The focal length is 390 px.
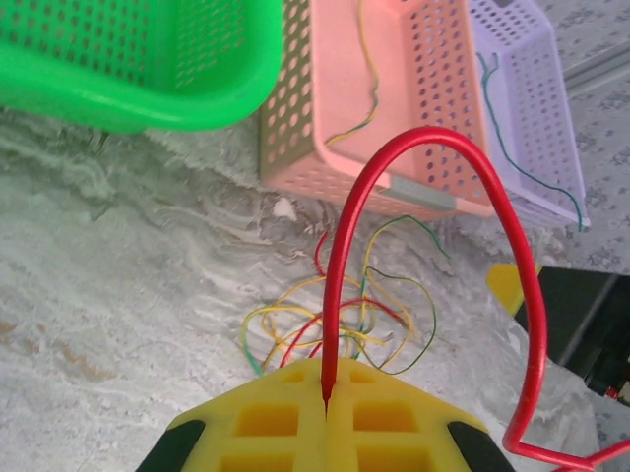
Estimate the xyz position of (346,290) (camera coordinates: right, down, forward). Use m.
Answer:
(0.022, 0.046, 0.329)

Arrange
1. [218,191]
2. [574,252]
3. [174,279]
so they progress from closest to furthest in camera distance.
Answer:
[174,279] < [218,191] < [574,252]

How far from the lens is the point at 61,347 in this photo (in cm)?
19.9

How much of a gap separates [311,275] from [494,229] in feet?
1.047

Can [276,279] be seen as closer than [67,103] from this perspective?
No

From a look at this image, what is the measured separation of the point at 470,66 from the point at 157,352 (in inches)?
15.02

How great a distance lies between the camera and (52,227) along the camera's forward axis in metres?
0.208

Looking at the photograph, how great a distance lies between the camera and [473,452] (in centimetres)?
5.5

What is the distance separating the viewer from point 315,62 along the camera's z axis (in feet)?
0.789

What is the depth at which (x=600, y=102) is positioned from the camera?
28.84 inches

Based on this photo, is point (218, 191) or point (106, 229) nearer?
point (106, 229)

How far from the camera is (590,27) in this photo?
26.00 inches

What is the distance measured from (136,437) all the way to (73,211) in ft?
0.428

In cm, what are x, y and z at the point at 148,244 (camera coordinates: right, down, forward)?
(-10.6, 0.5, 23.7)

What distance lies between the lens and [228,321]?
0.850 ft

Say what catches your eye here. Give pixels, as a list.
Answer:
- red cable [433, 138]

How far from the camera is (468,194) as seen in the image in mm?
369

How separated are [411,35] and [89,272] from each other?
1.391 feet
